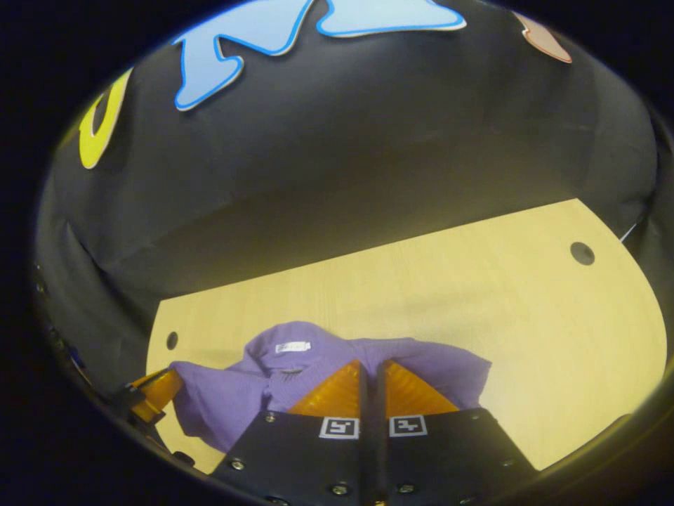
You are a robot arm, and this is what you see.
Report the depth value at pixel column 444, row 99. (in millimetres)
191 millimetres.
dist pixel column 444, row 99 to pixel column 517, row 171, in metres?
I get 0.192 metres.
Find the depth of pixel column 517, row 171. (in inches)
10.2 inches or so.
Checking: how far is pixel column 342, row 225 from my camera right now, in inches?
Approximately 14.2 inches.
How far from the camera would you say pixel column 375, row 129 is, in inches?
I'd say 9.3 inches.
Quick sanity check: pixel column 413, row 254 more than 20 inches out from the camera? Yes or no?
no
